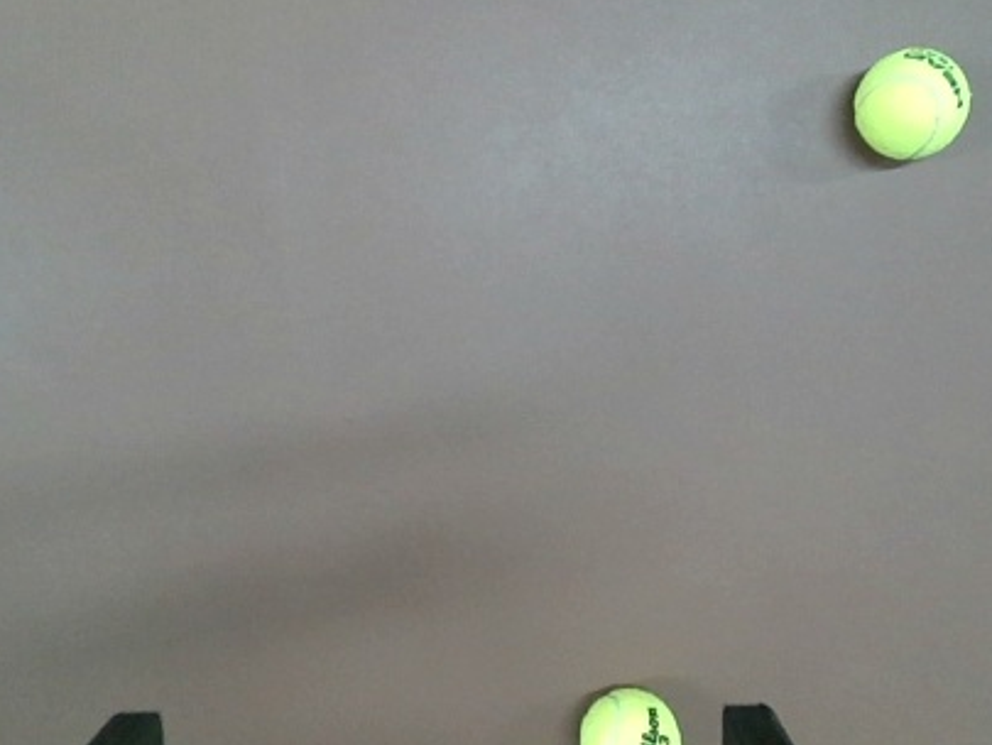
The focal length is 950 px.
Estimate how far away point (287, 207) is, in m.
0.628
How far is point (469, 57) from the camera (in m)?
0.614
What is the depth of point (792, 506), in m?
0.656
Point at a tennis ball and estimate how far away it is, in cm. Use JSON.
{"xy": [912, 96], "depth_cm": 56.9}
